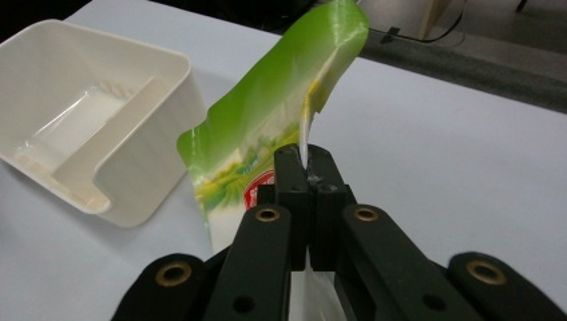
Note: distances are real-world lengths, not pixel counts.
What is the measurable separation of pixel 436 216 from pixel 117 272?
26.4cm

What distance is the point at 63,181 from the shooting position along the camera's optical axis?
0.781ft

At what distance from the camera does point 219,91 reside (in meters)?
0.352

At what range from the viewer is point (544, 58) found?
118.6 cm

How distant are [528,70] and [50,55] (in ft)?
5.024

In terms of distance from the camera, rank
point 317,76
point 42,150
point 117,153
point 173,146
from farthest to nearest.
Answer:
point 42,150, point 173,146, point 117,153, point 317,76

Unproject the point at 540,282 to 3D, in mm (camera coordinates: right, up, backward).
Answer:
(175, -83, -196)

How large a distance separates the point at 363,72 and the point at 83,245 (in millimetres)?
331

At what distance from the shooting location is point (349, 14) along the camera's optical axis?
102 mm

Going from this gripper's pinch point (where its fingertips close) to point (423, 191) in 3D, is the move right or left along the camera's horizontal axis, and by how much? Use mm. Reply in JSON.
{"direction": "right", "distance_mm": 108}

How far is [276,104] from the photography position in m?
0.134

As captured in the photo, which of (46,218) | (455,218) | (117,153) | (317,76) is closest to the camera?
(317,76)

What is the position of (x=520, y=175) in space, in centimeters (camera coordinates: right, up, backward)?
(19.6, -1.3, -23.8)

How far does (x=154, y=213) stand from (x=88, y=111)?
195 mm

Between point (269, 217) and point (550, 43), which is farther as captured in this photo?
point (550, 43)

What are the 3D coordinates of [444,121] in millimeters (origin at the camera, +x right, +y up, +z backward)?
(155, 38, -278)

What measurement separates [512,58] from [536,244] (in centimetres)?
136.7

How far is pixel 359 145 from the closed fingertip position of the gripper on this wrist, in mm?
178

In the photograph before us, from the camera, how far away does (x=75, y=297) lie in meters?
0.232

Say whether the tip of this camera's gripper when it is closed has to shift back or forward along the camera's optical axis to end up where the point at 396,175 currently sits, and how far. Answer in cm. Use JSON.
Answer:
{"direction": "forward", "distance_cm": 14.2}

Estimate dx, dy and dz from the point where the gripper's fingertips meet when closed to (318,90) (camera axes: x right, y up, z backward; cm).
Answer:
(0.5, 3.4, 0.0)

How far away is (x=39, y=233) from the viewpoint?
0.904 ft

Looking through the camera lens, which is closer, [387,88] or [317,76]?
[317,76]

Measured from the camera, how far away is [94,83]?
37.5 cm

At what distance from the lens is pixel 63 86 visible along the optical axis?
0.357 meters

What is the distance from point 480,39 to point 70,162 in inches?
63.40

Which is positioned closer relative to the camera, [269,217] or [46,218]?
[269,217]
